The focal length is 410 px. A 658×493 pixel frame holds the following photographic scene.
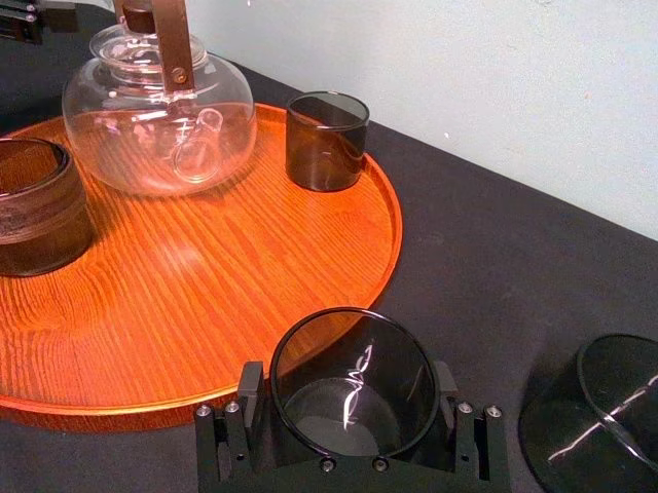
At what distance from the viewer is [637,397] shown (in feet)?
0.63

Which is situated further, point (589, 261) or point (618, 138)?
point (618, 138)

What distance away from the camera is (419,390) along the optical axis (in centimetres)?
17.3

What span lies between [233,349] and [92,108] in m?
0.19

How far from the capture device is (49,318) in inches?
8.77

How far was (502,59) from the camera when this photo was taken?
13.82 inches

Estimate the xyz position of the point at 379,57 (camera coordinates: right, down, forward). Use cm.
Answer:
(5.1, -20.6, 42.2)

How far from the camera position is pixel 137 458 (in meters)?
0.18

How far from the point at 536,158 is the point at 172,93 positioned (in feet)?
1.03

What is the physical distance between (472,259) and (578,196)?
152 mm

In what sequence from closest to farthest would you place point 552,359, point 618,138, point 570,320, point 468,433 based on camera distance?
point 468,433 → point 552,359 → point 570,320 → point 618,138

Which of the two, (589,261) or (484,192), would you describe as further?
(484,192)

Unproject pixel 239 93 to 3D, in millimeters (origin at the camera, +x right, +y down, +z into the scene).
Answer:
(-71, -122, 309)

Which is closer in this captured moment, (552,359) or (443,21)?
(552,359)

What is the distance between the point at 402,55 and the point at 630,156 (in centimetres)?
22.5

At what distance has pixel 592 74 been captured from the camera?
0.32m

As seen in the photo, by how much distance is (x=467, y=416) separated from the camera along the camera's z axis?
0.15 meters

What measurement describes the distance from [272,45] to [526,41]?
0.30 metres

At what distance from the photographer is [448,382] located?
165 mm

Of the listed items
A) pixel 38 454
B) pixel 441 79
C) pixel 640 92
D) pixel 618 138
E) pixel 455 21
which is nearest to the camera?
pixel 38 454

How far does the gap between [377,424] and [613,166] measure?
304 millimetres

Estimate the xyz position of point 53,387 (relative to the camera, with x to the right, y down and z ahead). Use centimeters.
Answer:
(-13.4, 6.6, 19.4)

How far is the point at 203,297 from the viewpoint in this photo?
24.4 cm
